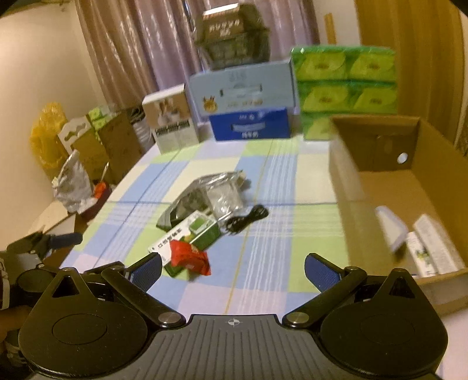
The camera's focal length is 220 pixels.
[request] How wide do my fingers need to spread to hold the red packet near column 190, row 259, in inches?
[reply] 1.4 in
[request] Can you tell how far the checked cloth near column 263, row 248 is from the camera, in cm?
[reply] 33.3 cm
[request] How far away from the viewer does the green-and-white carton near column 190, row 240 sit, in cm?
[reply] 33.6 cm
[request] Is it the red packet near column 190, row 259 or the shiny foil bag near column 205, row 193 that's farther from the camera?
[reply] The shiny foil bag
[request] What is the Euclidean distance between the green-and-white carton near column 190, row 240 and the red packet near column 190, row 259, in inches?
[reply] 1.8 in
